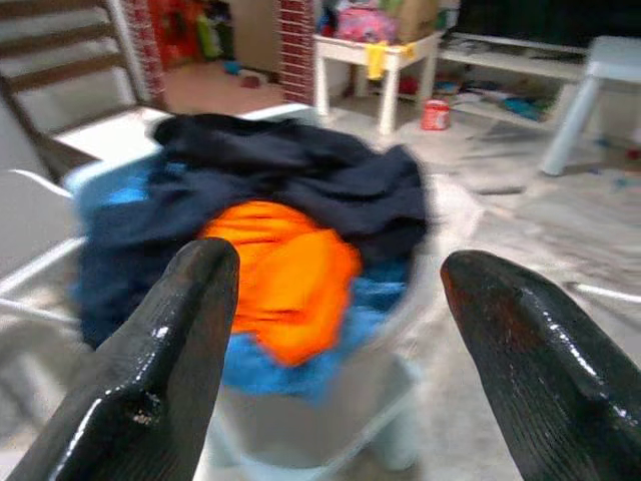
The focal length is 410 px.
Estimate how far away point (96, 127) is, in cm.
109.9
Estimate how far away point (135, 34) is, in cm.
127.8
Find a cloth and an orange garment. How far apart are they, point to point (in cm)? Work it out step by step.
Cloth: pixel (362, 192), depth ≈ 46.9 cm
Orange garment: pixel (298, 268), depth ≈ 35.3 cm
Difference in the image plane ≈ 10.2 cm
Depth difference = 46.9 - 35.3 = 11.6 cm
Distance = √(difference in the image plane² + depth difference²) = √(10.2² + 11.6²) = 15.4 cm
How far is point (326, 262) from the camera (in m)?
0.371
